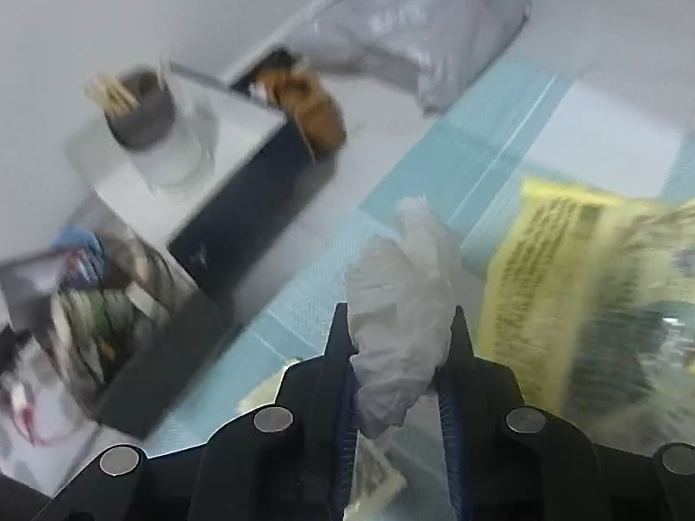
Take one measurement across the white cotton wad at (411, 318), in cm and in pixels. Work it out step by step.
True span ≈ 2.1 cm
Endpoints: (348, 318), (452, 318)
Span in pixels = 452 − 348 = 104 px
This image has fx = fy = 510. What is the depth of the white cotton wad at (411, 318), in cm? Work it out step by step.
Distance from the camera = focal length × true span / span in pixels = 510 × 2.1 / 104 = 10.3 cm
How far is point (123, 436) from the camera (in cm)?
62.0
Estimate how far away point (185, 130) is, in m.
0.699
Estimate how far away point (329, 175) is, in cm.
85.9
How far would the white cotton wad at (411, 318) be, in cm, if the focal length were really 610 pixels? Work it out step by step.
Distance from the camera = focal length × true span / span in pixels = 610 × 2.1 / 104 = 12.3 cm
